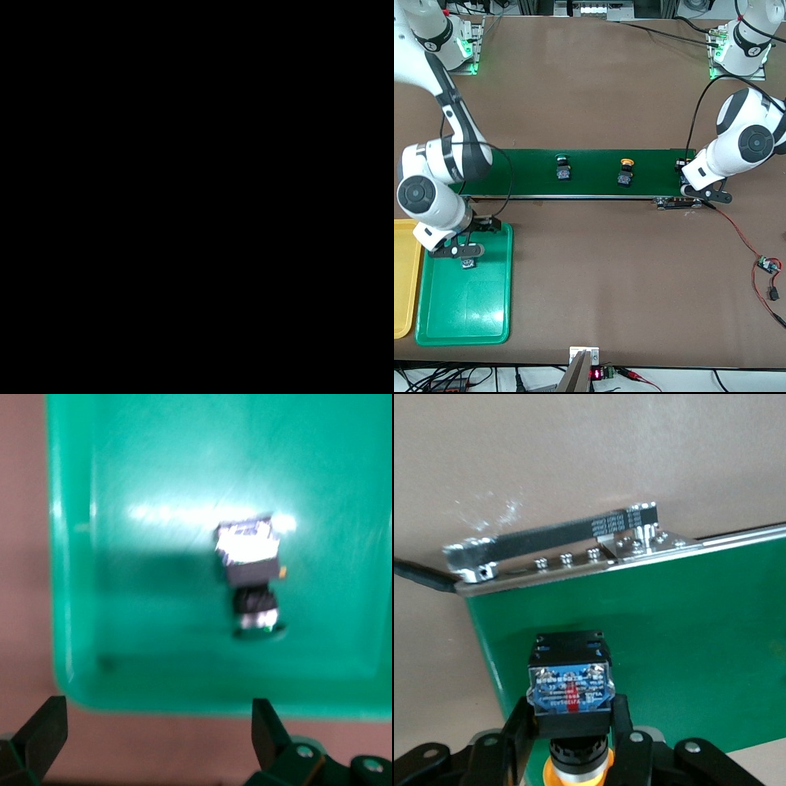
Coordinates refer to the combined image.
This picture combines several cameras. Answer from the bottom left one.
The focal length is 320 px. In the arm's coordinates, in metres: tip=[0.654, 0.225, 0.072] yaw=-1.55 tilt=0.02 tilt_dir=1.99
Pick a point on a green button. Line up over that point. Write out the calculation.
Green button: pixel (252, 581)
Going straight down, the gripper lands at: (169, 660)
Gap right in the image ≈ 0.054 m
Gap up in the image ≈ 0.060 m
Image right, in the arm's axes = (cos(yaw), sin(yaw)) = (cos(-1.55), sin(-1.55)) = (0.021, -1.000)
Image up, in the arm's axes = (-sin(yaw), cos(yaw)) = (1.000, 0.021)
Move = gap right * image right + gap up * image up = 0.054 * (0.021, -1.000) + 0.060 * (1.000, 0.021) = (0.061, -0.053) m
Target = tip + move = (0.654, 0.225) + (0.061, -0.053) = (0.715, 0.172) m
Length of the move = sqrt(0.061^2 + (-0.053)^2) = 0.081 m
Lined up already (within 0.02 m)? 0.081 >= 0.02, so no
